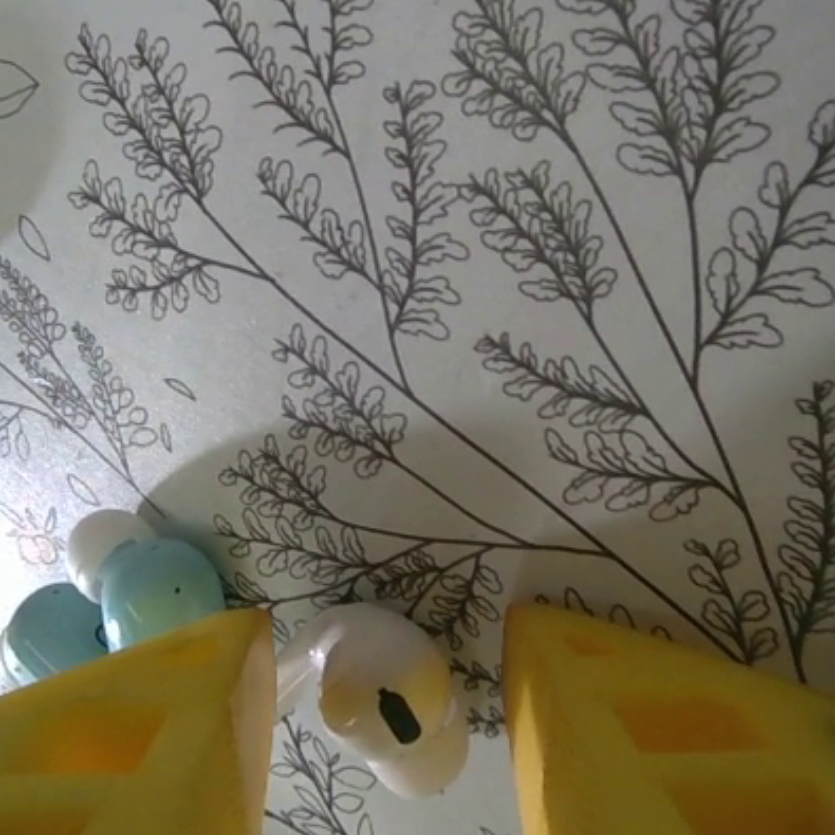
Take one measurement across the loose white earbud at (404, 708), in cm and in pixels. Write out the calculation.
Real span ≈ 2.5 cm
Endpoints: (294, 637), (466, 748)
Span in the image = √((466 - 294)² + (748 - 637)²) = 205 px
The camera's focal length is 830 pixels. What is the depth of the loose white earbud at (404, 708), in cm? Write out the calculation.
Distance from the camera = focal length × real span / span in the image = 830 × 2.5 / 205 = 10.1 cm
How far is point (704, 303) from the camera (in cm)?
7.5
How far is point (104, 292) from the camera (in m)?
0.108
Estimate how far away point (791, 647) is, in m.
0.080
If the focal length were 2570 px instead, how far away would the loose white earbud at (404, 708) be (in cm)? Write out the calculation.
Distance from the camera = focal length × real span / span in the image = 2570 × 2.5 / 205 = 31.3 cm
